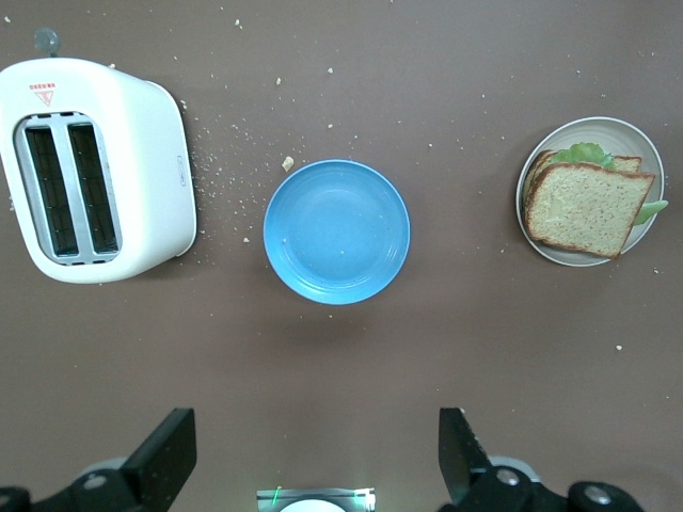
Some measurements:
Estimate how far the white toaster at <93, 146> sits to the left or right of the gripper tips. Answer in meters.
left 0.245 meters
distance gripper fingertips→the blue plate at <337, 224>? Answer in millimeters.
~425 millimeters
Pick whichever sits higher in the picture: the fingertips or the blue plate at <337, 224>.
the blue plate at <337, 224>
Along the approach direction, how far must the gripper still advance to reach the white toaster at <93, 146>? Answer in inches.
~10.5 inches
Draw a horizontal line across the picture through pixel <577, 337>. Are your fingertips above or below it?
below
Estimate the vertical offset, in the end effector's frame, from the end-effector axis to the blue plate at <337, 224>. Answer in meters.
up 0.076 meters
